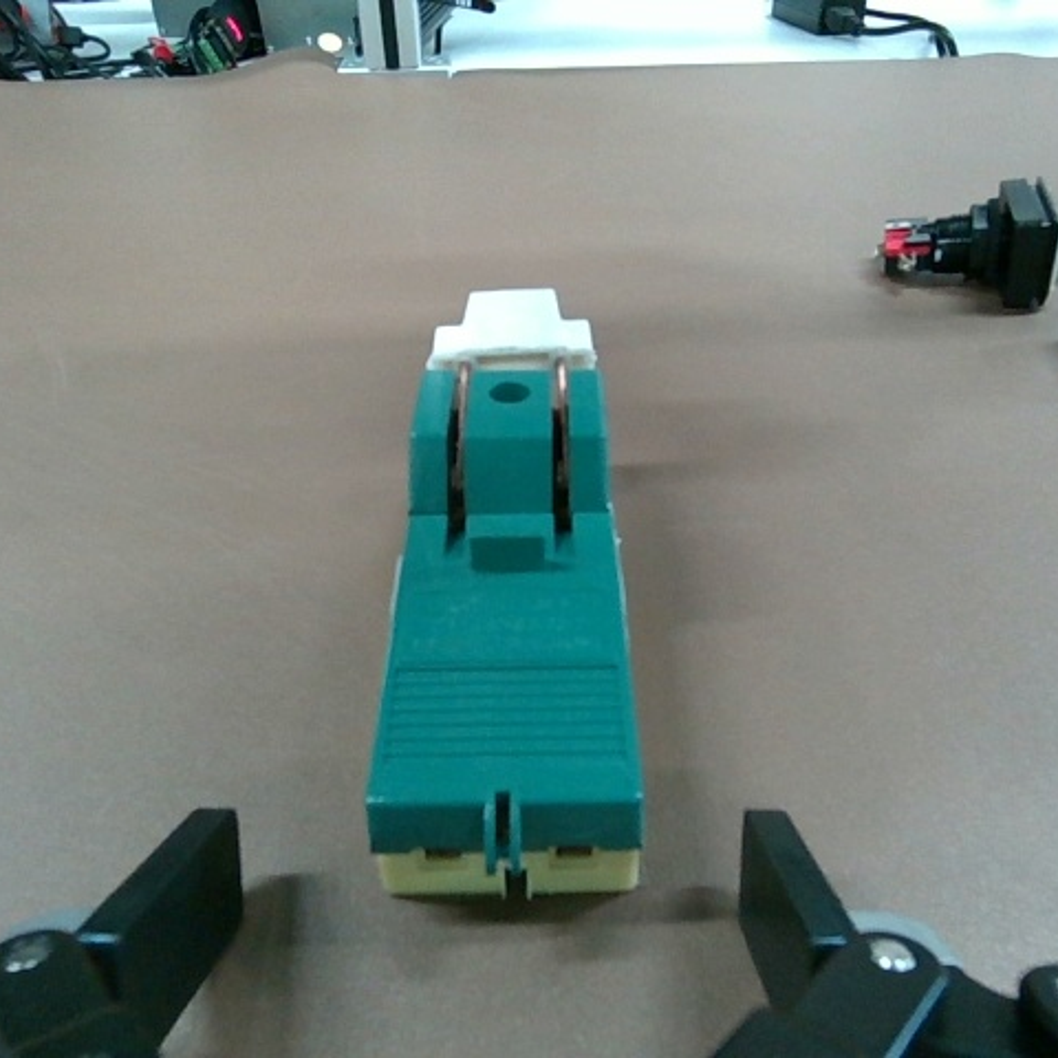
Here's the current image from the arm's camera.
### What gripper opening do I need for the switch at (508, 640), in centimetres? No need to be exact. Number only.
4

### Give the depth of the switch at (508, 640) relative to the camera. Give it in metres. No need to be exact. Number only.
0.15

